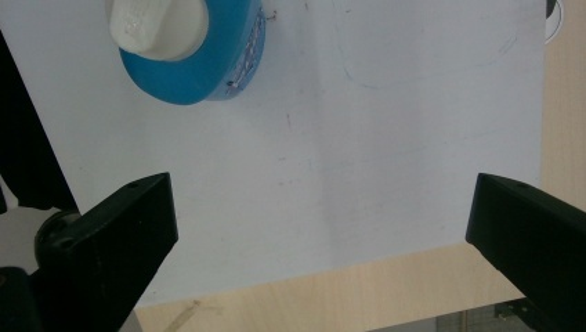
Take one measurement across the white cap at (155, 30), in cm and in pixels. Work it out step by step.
Actual span: about 3.1 cm
Edge pixels: (111, 30), (206, 30)
Apparent span = 206 - 111 = 95 px
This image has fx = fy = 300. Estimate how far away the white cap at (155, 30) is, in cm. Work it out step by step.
Depth = focal length * actual span / apparent span = 300 * 3.1 / 95 = 9.8 cm
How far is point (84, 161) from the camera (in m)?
0.302
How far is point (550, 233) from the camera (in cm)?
6.9
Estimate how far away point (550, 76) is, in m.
0.324
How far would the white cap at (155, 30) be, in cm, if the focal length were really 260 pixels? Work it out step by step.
Depth = focal length * actual span / apparent span = 260 * 3.1 / 95 = 8.5 cm
